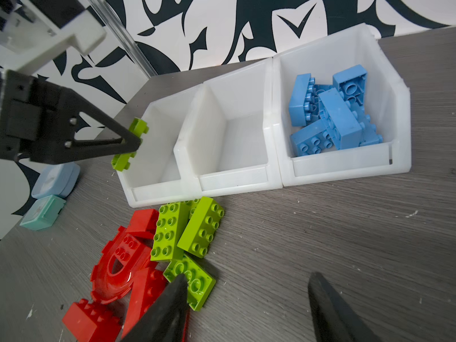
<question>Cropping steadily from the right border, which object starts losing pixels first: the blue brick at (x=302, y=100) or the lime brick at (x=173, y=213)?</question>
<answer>The blue brick</answer>
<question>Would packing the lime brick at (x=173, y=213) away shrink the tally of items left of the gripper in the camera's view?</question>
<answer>Yes</answer>
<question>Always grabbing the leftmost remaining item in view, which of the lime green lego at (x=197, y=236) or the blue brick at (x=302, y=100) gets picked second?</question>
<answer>The blue brick</answer>
